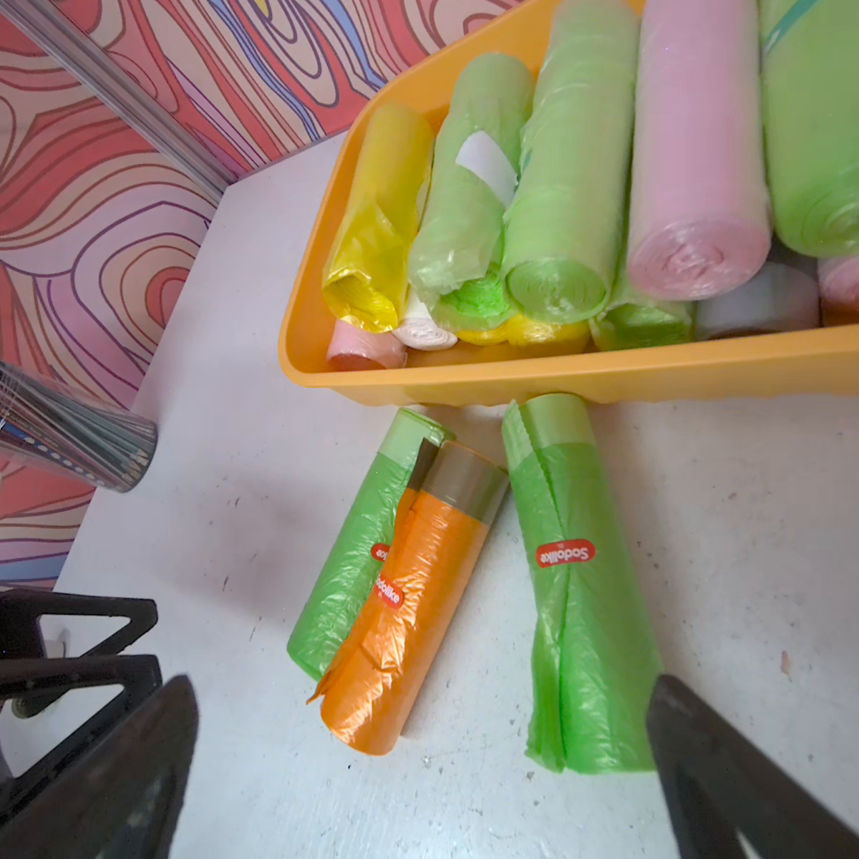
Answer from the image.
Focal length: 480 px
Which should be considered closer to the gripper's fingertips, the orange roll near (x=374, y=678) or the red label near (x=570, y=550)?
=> the red label
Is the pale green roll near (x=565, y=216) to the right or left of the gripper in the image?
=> right
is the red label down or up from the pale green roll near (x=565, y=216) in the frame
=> down
